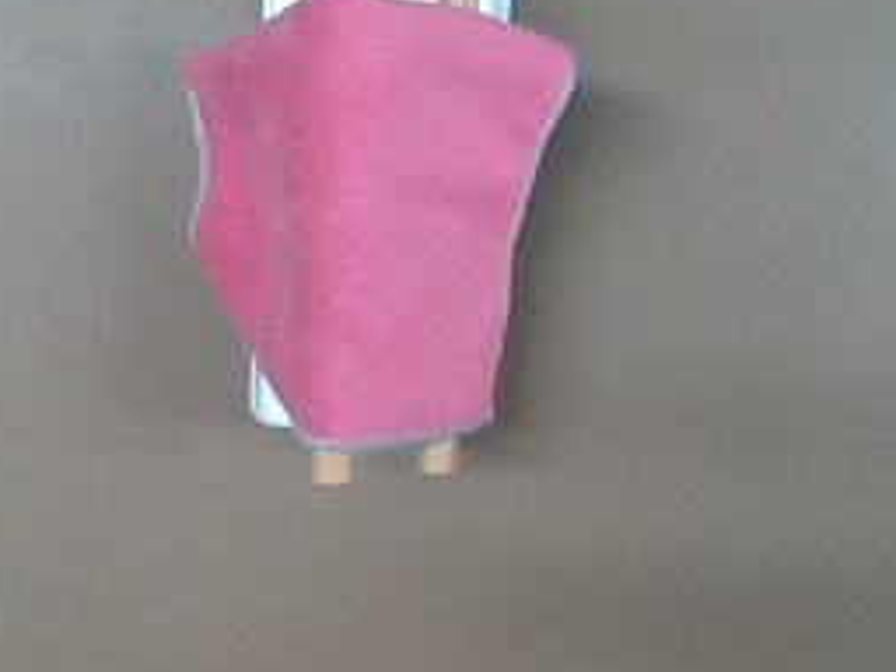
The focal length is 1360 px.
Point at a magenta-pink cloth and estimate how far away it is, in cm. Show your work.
Position in the image: (369, 127)
Edges: (292, 421), (394, 3)
Apparent size = √((394 - 292)² + (421 - 3)²) = 430 px
True size ≈ 15.2 cm
Depth = focal length × true size / apparent size = 1360 × 15.2 / 430 = 48.1 cm
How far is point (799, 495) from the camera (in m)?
0.617
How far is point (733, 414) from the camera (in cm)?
61.3
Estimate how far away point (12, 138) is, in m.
0.602
